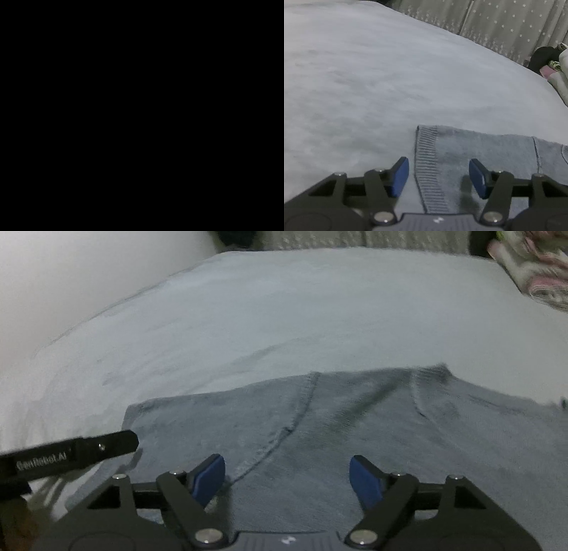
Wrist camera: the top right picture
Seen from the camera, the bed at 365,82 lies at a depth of 0.239 m.
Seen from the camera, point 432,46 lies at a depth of 0.562 m.
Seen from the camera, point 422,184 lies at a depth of 0.134 m.
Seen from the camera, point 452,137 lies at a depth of 0.191 m.
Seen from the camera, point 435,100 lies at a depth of 0.264 m.
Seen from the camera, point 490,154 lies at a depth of 0.187 m.
